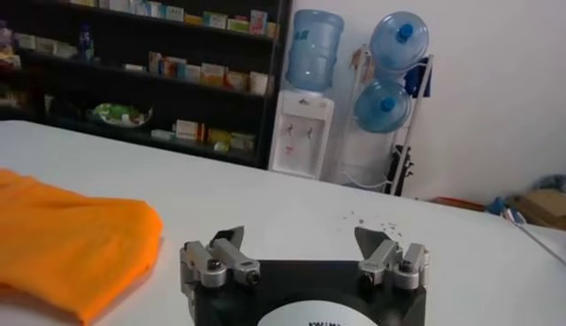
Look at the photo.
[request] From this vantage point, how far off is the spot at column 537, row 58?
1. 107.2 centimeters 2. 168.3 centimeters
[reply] 2
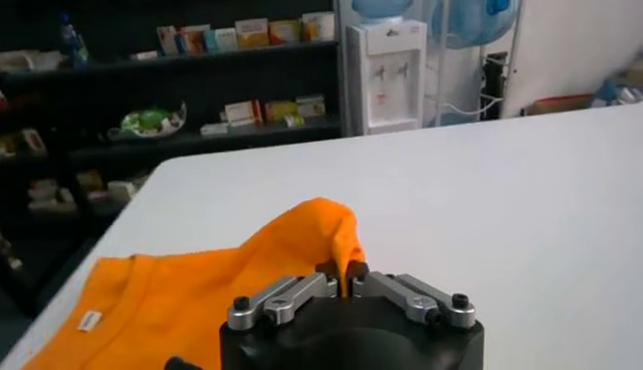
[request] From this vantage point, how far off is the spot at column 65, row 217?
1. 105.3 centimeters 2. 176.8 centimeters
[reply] 2
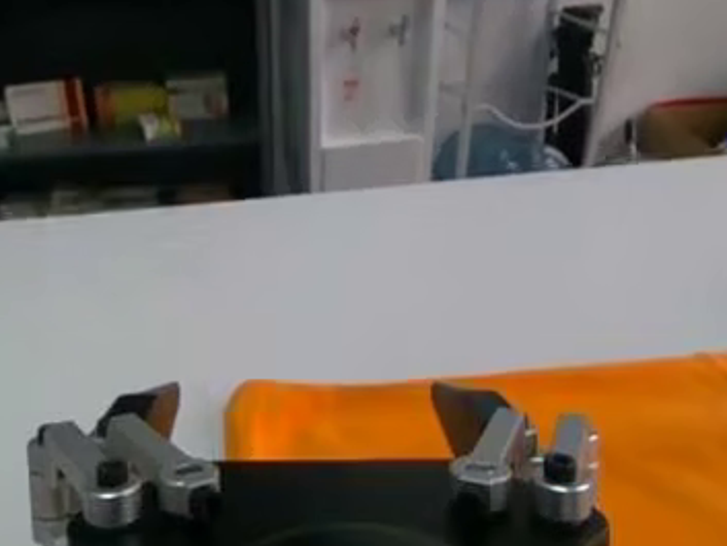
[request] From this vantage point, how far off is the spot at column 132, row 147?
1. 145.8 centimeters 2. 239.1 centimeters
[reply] 1
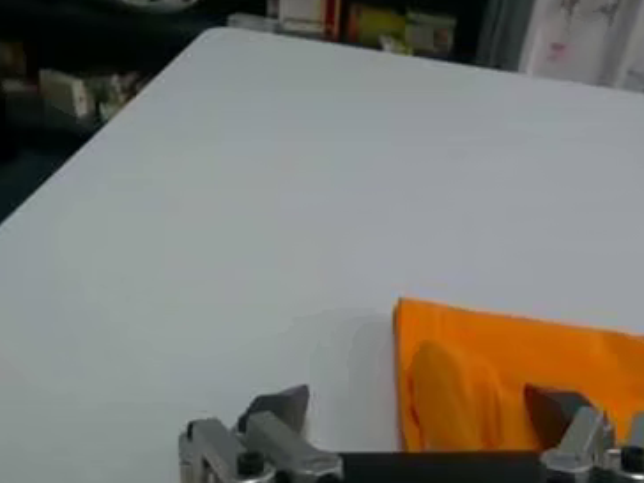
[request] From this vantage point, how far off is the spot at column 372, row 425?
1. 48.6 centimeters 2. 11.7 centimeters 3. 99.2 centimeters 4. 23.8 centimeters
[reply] 4
